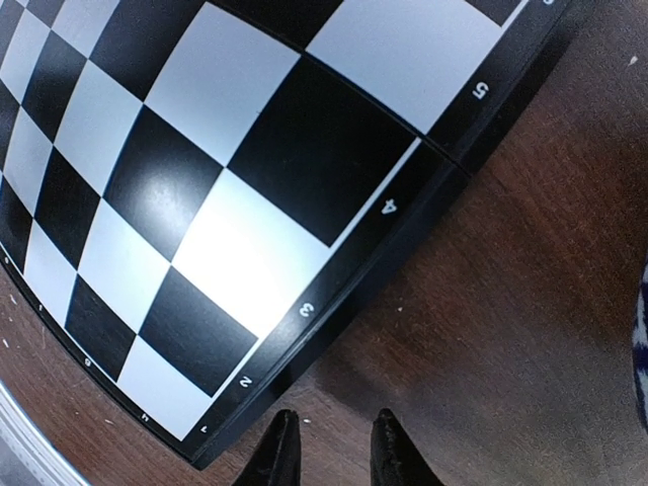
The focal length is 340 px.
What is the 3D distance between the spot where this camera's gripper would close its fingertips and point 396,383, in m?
0.023

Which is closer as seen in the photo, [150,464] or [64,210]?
[64,210]

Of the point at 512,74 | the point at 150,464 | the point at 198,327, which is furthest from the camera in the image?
the point at 150,464

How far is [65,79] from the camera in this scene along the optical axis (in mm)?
81

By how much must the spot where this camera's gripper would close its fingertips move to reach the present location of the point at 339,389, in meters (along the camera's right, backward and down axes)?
(0.002, -0.013, -0.006)

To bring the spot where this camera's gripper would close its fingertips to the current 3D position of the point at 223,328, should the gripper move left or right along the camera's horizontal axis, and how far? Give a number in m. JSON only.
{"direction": "left", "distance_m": 0.030}

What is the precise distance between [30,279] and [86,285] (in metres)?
0.041

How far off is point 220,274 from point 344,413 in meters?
0.064

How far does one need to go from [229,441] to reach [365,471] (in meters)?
0.054

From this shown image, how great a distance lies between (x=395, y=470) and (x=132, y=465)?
6.86 inches

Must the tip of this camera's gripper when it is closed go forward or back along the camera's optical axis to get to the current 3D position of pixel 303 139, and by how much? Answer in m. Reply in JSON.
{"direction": "back", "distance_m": 0.019}

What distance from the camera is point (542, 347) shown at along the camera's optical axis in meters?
0.090

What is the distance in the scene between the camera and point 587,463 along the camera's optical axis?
0.314 feet

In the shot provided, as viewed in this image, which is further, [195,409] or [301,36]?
[195,409]

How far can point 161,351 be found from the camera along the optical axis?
9.6 centimetres

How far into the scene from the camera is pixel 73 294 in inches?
3.90

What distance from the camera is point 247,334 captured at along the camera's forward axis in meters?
0.088

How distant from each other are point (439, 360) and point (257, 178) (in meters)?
0.074

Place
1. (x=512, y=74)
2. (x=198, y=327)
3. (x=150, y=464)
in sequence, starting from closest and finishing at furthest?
1. (x=512, y=74)
2. (x=198, y=327)
3. (x=150, y=464)

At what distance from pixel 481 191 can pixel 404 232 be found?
2.8cm

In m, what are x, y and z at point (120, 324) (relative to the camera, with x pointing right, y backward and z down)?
(-0.069, -0.097, 0.028)

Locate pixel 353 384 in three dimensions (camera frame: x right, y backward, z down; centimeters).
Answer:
(0.8, -10.4, 4.6)

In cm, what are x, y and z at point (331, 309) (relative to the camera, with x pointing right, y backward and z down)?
(0.1, -8.2, 1.6)

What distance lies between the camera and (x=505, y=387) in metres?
0.095

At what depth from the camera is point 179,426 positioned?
0.339 ft

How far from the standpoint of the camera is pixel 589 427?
0.092 meters
